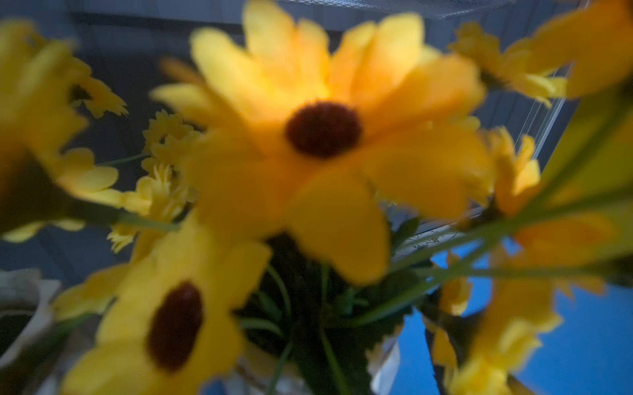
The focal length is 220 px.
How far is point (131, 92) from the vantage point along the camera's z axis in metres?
0.223

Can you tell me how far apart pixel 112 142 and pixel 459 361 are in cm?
32.6

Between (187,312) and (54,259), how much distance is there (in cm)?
34.5

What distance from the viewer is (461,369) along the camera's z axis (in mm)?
70

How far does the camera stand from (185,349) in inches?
2.24

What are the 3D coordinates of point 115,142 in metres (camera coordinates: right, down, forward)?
(-0.214, -0.055, 0.236)

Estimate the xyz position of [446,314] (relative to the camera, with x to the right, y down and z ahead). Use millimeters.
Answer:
(46, 39, 78)

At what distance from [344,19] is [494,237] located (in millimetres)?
297

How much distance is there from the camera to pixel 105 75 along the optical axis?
21.1 centimetres

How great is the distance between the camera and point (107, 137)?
232 mm

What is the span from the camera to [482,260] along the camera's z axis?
67mm

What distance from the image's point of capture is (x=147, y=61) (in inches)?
8.58

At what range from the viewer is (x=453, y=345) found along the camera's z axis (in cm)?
7.5

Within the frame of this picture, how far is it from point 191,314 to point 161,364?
0.041 ft

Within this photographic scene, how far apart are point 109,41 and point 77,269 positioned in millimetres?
256

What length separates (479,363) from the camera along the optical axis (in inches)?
2.53

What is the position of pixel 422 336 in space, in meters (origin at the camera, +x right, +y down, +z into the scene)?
(0.121, 0.150, 0.253)
